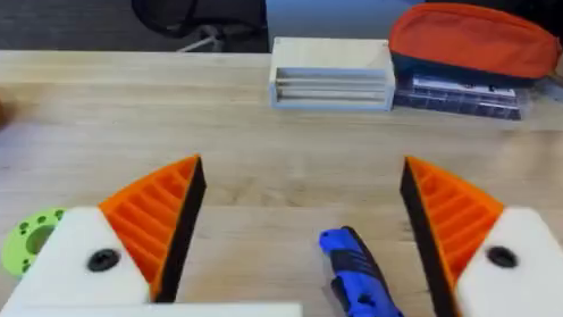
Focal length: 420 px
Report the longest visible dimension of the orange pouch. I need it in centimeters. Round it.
Approximately 23 centimetres.

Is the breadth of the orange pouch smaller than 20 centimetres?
Yep.

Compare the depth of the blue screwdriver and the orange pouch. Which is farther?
The orange pouch.

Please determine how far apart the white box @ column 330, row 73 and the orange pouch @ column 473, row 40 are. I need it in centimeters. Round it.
Approximately 21 centimetres.

